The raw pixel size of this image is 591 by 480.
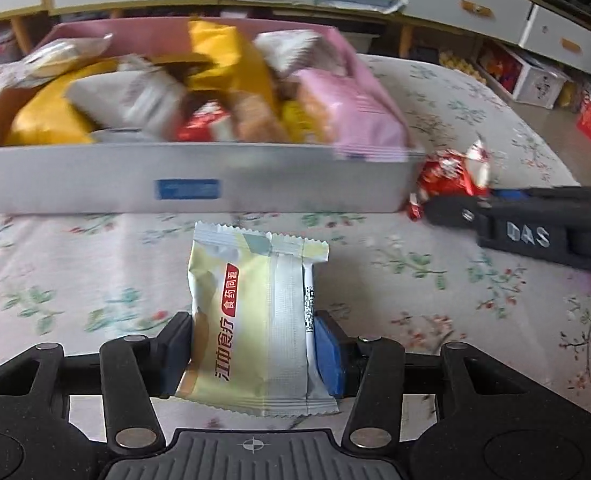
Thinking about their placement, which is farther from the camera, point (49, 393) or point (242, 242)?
point (242, 242)

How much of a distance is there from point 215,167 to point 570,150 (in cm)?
140.7

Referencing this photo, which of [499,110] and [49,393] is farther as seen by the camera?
[499,110]

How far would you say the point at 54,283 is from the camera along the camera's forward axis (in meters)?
0.169

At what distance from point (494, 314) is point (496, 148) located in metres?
0.189

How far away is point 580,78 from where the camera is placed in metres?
1.203

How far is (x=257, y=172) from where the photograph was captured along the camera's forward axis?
0.643 ft

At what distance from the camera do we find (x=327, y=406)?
133 millimetres

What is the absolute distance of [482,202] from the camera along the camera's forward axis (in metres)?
0.191

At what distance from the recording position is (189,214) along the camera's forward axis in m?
0.209

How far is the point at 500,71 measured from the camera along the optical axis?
4.218ft

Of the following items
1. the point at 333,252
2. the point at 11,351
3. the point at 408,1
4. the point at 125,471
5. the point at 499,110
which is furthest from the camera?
the point at 408,1

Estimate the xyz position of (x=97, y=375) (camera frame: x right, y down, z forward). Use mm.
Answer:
(-48, 34, 86)

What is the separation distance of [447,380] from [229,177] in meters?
0.146

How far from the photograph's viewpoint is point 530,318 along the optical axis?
0.203 metres

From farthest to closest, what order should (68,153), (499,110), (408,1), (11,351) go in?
(408,1), (499,110), (68,153), (11,351)

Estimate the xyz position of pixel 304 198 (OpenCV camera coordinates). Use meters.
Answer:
(0.005, -0.022, 0.216)

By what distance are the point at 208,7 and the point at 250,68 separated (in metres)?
0.840

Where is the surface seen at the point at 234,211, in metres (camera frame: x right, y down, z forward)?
(-0.033, -0.015, 0.216)

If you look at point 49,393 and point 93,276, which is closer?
point 49,393

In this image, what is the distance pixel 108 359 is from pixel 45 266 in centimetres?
12.2

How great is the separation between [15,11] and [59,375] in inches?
42.78

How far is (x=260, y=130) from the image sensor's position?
0.656 ft
